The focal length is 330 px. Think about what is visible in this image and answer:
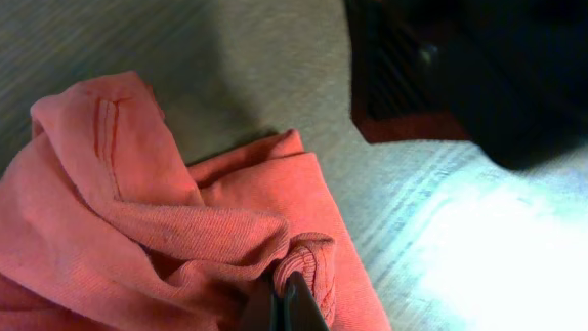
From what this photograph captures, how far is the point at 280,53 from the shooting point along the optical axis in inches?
7.22

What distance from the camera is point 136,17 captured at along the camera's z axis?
6.76 inches

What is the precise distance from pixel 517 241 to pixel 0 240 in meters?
0.26

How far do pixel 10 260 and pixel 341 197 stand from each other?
147 millimetres

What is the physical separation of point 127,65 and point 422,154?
6.57 inches

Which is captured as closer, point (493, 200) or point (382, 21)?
point (382, 21)

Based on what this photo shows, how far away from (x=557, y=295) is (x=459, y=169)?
0.10 metres

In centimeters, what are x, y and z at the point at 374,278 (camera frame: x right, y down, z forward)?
(4.3, 6.1, 18.0)

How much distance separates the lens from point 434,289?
185 millimetres

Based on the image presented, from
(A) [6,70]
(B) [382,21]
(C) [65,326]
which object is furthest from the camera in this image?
(A) [6,70]

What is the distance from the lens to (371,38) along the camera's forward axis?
0.10 metres

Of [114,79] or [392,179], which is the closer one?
[114,79]

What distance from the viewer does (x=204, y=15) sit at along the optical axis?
17.8cm

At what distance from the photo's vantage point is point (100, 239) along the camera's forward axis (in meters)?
0.12

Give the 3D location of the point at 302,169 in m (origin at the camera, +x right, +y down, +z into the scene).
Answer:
(0.004, 0.002, 0.166)

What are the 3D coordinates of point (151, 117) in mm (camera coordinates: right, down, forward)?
(-64, -21, 146)

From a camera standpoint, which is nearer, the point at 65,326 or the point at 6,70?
the point at 65,326

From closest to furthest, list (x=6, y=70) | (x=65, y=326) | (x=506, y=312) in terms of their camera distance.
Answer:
1. (x=65, y=326)
2. (x=6, y=70)
3. (x=506, y=312)

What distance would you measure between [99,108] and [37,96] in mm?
52

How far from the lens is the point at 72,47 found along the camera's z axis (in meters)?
0.16

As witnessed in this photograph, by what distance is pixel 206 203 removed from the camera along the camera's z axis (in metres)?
0.15

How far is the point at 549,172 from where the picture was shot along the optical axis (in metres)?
0.21

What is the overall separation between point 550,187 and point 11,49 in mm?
307
